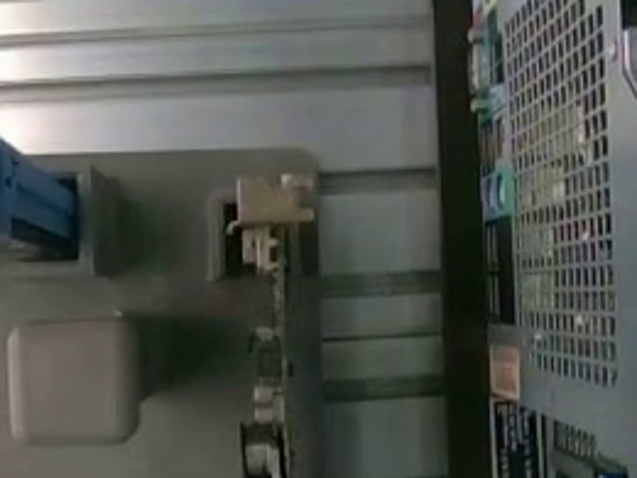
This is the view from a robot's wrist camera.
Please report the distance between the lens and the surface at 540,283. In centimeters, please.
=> Its depth is about 29.4 centimeters.
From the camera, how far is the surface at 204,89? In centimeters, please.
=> Roughly 37.5 centimeters.
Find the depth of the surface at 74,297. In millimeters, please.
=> It's 360 millimeters away.
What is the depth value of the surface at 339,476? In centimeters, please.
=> Looks like 36.8 centimeters.
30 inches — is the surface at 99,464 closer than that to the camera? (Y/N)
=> Y.
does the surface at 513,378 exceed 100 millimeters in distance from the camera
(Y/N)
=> Y.
